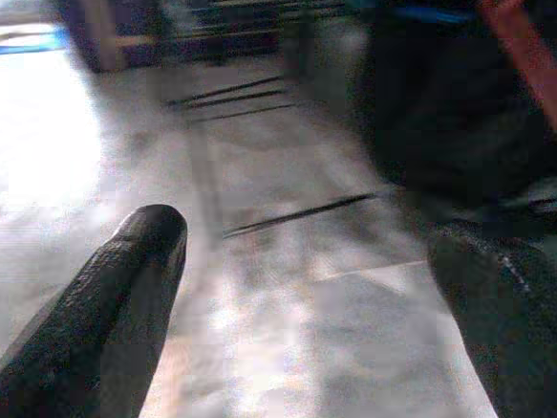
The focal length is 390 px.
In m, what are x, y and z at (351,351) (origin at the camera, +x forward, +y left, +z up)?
(0.886, -0.167, -0.325)

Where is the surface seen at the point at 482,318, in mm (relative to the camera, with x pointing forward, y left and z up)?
(78, -42, -22)

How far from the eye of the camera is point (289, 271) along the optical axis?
3.425ft

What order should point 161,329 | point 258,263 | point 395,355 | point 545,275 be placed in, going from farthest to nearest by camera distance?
point 258,263
point 395,355
point 161,329
point 545,275

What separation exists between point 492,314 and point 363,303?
94.1 cm

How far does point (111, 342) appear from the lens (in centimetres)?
6.1

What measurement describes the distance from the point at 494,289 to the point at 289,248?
3.384 ft

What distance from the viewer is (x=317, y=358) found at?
0.875m

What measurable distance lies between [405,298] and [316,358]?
0.934ft

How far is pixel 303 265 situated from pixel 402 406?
40.8 centimetres

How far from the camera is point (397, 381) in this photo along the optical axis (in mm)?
842

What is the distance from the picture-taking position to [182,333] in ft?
3.004

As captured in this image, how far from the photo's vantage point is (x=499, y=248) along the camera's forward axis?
0.075m

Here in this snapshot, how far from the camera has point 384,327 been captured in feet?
3.050

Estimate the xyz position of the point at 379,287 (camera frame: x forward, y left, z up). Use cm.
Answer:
(101.0, -26.6, -20.4)

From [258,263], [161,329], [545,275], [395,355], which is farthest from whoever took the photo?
[258,263]

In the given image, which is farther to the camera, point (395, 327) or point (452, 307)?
point (395, 327)

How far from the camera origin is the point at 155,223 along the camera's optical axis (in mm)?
87

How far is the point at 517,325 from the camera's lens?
0.067 m

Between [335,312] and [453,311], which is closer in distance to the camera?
[453,311]

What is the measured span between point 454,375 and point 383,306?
21.2cm

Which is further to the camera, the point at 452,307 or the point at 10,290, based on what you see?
the point at 10,290

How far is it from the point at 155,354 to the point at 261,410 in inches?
31.85
